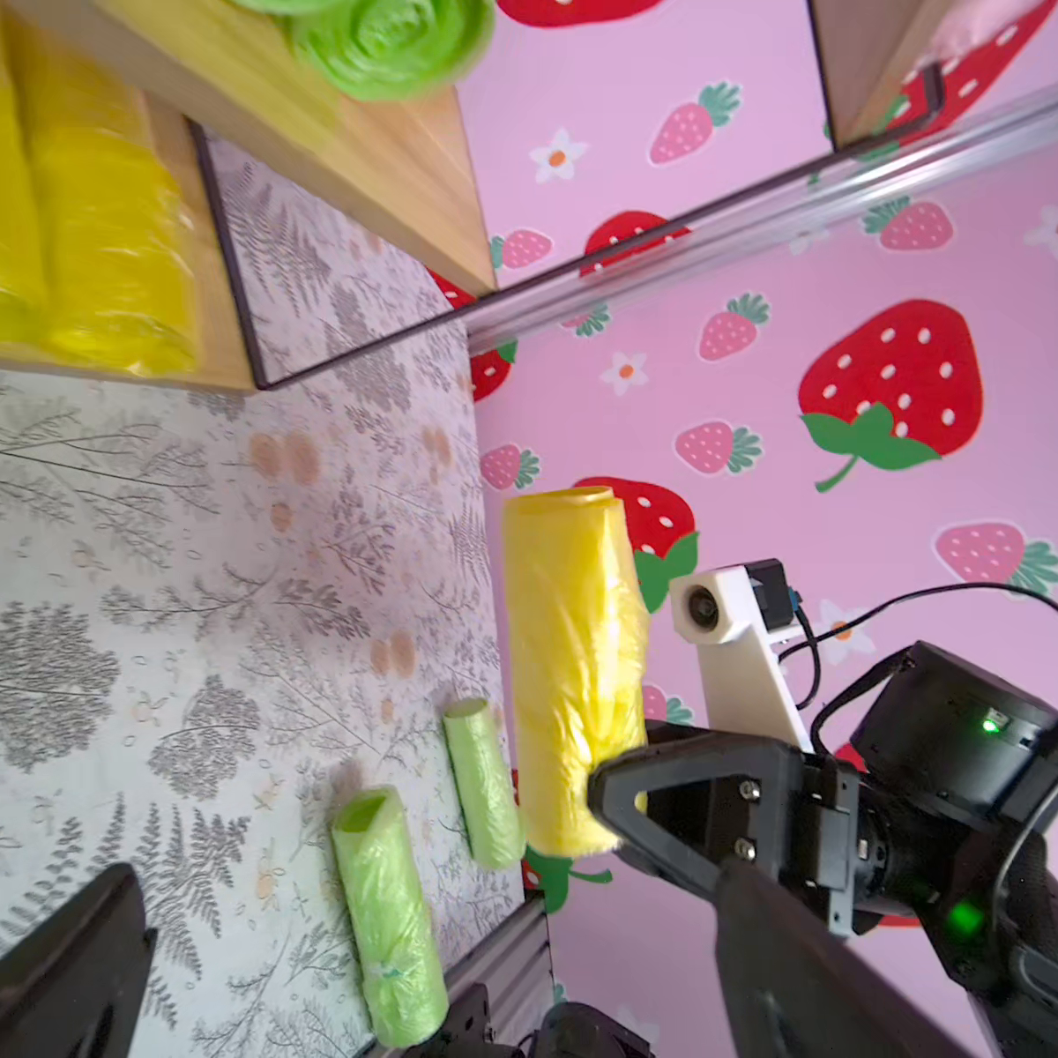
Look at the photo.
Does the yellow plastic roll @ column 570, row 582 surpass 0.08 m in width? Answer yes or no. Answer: no
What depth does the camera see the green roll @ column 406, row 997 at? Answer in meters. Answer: 0.362 m
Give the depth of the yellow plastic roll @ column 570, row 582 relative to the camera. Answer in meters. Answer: 0.215 m
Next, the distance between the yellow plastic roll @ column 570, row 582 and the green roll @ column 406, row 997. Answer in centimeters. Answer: 29.5 cm
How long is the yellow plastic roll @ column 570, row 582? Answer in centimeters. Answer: 12.8 cm
